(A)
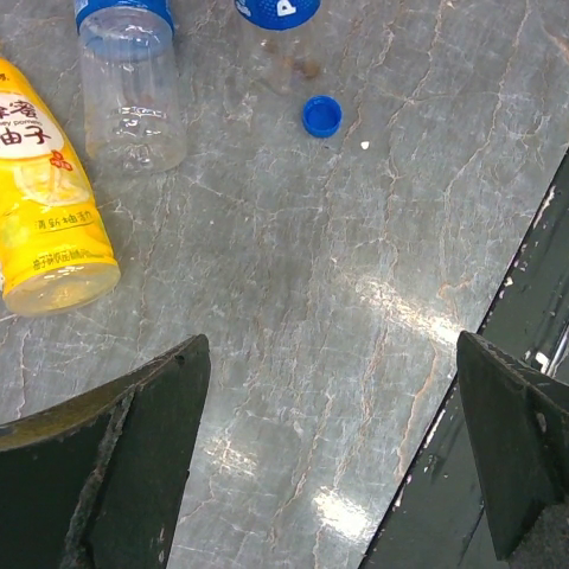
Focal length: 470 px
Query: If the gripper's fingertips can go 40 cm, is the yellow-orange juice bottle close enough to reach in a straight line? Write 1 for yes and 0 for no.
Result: 1
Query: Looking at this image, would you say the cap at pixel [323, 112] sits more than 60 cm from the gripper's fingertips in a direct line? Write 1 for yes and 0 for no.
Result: 0
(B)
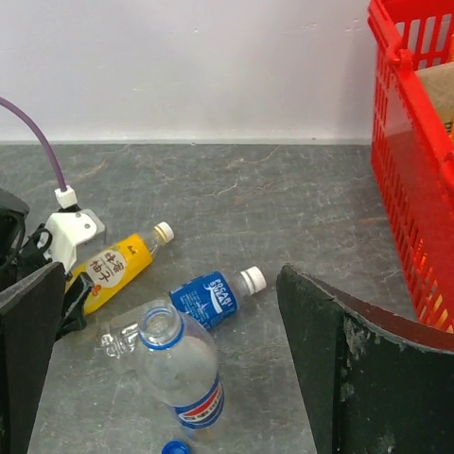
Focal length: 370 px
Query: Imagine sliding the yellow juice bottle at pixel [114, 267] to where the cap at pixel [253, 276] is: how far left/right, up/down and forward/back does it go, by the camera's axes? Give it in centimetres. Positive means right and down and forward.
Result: (17.7, 0.7, -4.5)
